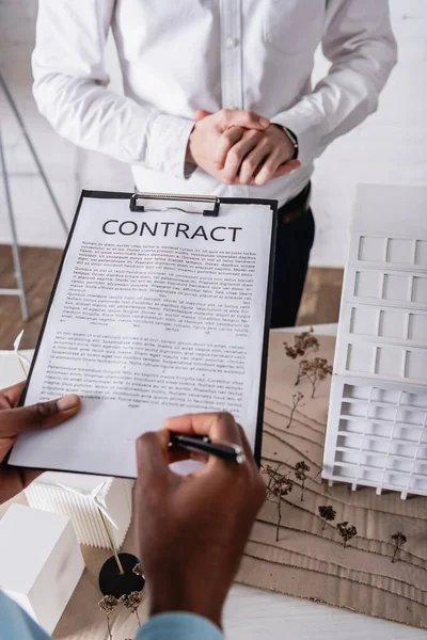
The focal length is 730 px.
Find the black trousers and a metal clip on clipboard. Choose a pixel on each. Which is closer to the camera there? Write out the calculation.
Black trousers: at (290, 268), depth ≈ 136.3 cm
Metal clip on clipboard: at (175, 198), depth ≈ 80.3 cm
Compare the depths: 80.3 < 136.3
Closer: metal clip on clipboard
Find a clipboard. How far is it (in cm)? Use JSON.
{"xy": [143, 209], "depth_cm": 80.0}
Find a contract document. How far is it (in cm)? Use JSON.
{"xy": [152, 325], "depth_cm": 73.4}
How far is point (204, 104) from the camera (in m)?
1.120
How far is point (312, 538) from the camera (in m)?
0.875
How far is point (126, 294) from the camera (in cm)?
75.5
